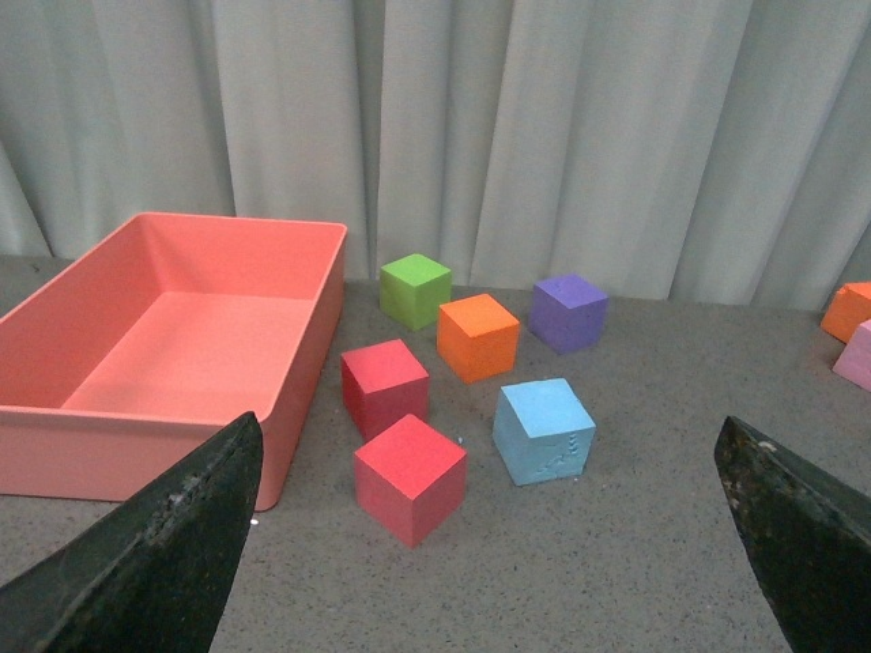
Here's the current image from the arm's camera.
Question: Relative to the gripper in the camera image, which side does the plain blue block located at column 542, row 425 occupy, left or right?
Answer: right

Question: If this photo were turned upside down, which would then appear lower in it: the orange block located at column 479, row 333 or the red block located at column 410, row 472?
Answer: the orange block

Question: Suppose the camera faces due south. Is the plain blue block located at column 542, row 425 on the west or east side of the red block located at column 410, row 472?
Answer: west

